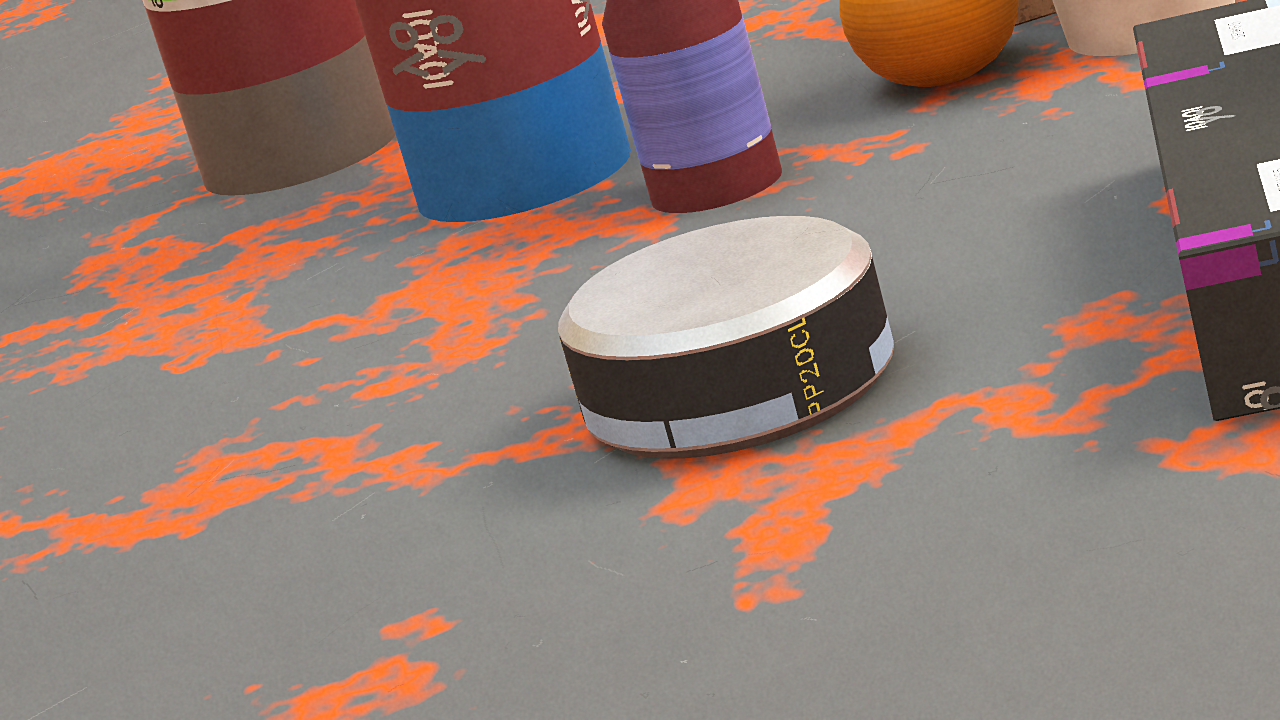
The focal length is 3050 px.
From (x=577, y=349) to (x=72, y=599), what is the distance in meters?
0.150

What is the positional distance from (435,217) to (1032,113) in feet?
0.675

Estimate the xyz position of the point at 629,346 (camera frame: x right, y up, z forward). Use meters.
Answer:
(-0.003, 0.003, 0.772)

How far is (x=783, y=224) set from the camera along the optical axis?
822 millimetres

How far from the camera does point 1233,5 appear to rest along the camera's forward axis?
0.869 m

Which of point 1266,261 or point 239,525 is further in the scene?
point 239,525

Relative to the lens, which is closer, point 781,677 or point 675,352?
point 781,677

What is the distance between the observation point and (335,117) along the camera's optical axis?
111.5 centimetres

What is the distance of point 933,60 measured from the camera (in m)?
0.999

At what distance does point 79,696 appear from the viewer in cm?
74.3

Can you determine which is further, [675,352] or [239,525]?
[239,525]

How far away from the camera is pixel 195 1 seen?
3.590 ft

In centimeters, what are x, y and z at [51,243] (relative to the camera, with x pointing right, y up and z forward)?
(-21.8, 4.3, 113.1)

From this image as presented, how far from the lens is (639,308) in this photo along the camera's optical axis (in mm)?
790

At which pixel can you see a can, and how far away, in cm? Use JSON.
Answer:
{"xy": [726, 337], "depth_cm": 76.3}

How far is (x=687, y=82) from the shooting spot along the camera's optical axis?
3.115ft

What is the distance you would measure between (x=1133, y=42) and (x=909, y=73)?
7.4 cm

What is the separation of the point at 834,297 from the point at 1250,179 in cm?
10.8
